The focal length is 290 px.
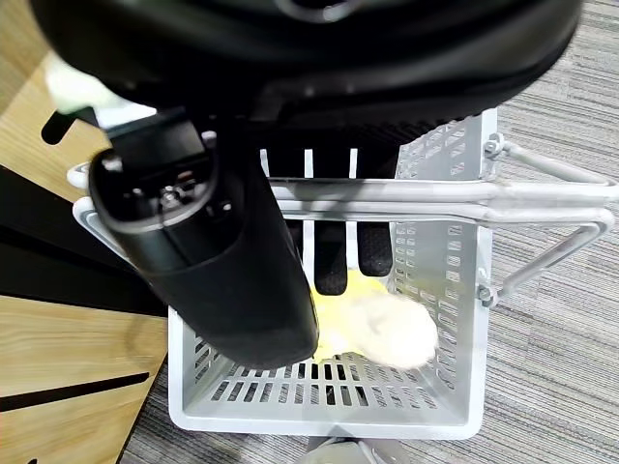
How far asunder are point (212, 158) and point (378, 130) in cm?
4.1

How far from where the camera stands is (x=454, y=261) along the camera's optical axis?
27.9 centimetres

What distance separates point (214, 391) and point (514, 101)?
0.905 meters

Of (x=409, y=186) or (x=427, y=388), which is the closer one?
(x=409, y=186)

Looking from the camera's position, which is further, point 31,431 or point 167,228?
point 31,431

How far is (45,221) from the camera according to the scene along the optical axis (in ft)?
0.878

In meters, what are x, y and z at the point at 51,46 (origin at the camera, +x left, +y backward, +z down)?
(0.038, -0.043, -0.029)

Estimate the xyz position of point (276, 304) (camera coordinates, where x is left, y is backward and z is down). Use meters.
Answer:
(0.008, -0.069, 0.015)

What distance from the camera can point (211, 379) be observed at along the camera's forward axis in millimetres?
310

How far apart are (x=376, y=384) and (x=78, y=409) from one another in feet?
1.288

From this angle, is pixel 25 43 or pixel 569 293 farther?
pixel 569 293

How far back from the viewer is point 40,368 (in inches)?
12.41

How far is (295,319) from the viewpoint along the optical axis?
0.078 metres

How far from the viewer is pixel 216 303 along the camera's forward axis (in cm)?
6.1

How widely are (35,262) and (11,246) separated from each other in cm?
2.9

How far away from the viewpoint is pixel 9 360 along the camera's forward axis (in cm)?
28.0

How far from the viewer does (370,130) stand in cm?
7.1

